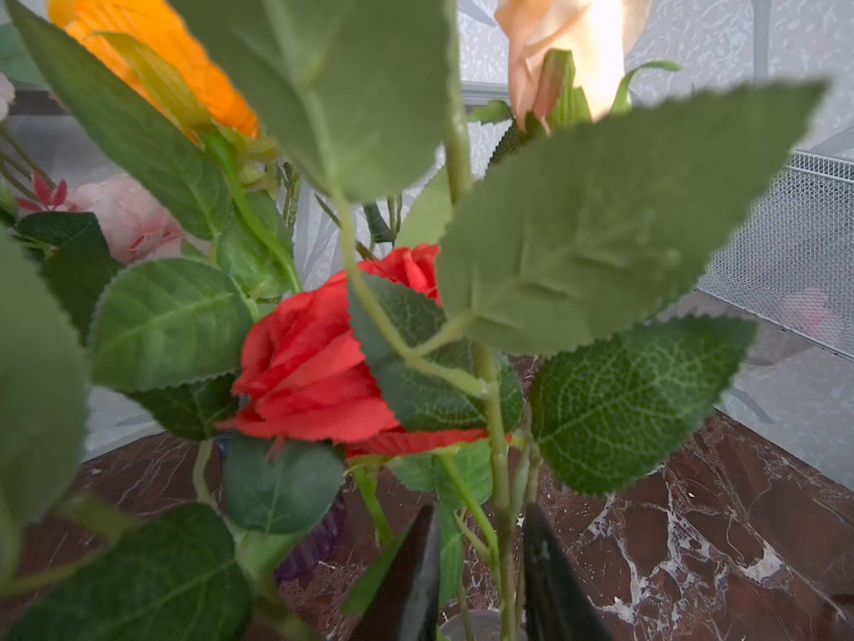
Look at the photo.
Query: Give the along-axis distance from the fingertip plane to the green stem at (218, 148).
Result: 7.6 centimeters.
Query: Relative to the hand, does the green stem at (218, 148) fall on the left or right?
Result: Left.
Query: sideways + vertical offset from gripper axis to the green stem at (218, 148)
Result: 9.0 centimeters left and 8.1 centimeters up.
